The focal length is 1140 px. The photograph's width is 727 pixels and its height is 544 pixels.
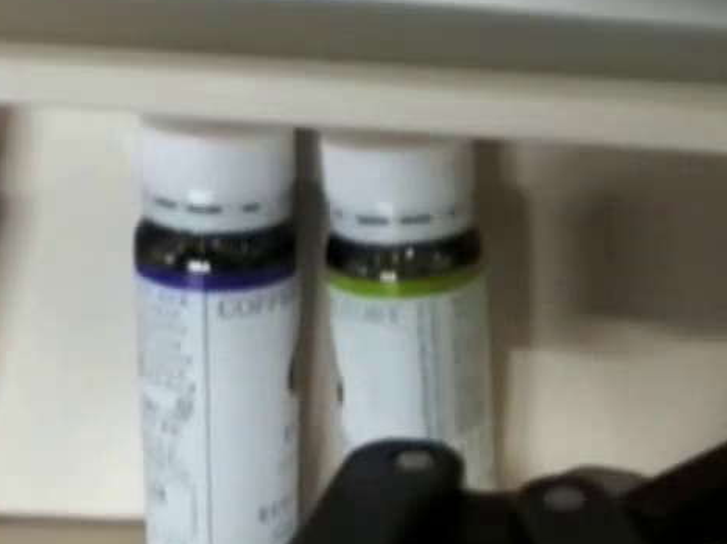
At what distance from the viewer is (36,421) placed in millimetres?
203

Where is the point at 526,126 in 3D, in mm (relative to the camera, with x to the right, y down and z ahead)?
(22, -19, 150)

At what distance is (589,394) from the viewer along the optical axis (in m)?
0.188

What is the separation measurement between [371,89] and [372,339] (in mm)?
38

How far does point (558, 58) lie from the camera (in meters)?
0.178

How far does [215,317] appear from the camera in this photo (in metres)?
0.175

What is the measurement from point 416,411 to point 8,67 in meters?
0.073

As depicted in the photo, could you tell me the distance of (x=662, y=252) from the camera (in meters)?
0.177

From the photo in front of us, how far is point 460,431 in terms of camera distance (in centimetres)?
17.5

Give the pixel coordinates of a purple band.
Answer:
(221,409)

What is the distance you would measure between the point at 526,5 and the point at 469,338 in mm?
52

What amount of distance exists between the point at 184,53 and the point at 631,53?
0.068m

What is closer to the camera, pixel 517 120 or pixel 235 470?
pixel 517 120

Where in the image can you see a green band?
(408,286)

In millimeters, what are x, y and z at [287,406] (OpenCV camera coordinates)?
(-12, 21, 184)

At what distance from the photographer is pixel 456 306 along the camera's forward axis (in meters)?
0.170

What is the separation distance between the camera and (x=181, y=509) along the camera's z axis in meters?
0.187

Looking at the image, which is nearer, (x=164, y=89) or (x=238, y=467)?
(x=164, y=89)

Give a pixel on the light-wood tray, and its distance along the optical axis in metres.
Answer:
(494,98), 0.150 metres
